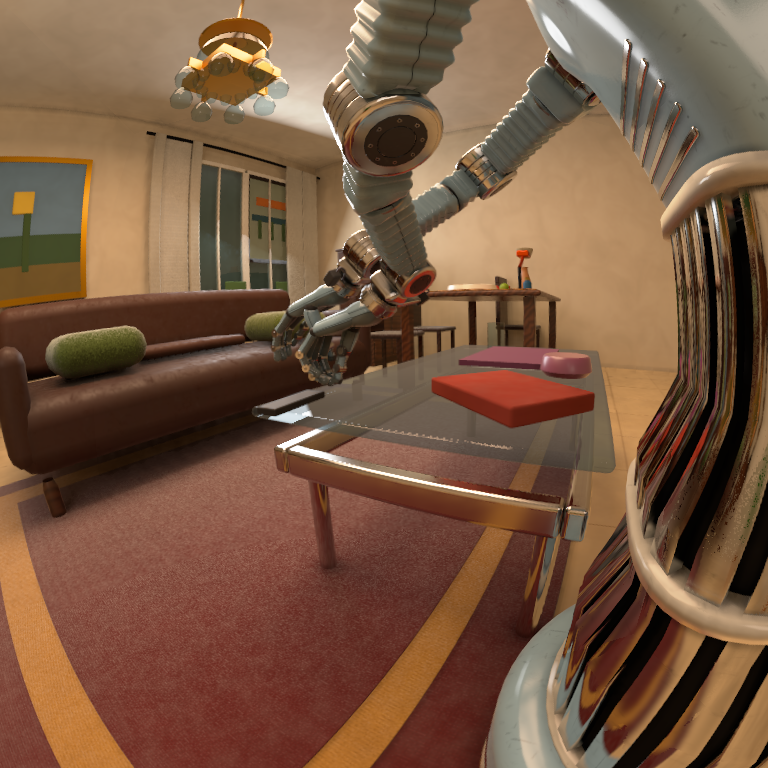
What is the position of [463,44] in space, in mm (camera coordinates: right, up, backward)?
(674, 2879, -2146)

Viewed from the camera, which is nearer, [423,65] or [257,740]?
[423,65]

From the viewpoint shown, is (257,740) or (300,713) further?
(300,713)

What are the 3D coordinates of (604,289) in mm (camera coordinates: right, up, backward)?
(2416, 1036, -3467)

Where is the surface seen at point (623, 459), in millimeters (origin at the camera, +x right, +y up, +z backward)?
(1044, -329, -1356)

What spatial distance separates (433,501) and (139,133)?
448.8 centimetres

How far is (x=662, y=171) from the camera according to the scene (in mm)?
200

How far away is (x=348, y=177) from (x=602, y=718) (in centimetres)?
57.5

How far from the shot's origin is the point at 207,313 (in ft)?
7.16

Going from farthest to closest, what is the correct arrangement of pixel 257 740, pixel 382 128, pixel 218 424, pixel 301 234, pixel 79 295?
pixel 301 234 → pixel 79 295 → pixel 218 424 → pixel 257 740 → pixel 382 128

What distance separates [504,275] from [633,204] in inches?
70.14

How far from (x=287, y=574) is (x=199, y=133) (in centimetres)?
473.0

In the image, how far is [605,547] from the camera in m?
0.31

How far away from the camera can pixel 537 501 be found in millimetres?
486

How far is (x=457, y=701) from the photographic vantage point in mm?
452

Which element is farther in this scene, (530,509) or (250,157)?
(250,157)

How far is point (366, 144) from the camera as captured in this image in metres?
0.26

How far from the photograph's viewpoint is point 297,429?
195.2 centimetres

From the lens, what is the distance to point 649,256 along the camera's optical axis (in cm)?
310.9

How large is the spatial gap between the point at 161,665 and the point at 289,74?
4.03m

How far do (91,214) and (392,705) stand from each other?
4129mm

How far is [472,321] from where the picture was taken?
371.0 cm

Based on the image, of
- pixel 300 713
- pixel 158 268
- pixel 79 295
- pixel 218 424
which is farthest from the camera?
pixel 158 268
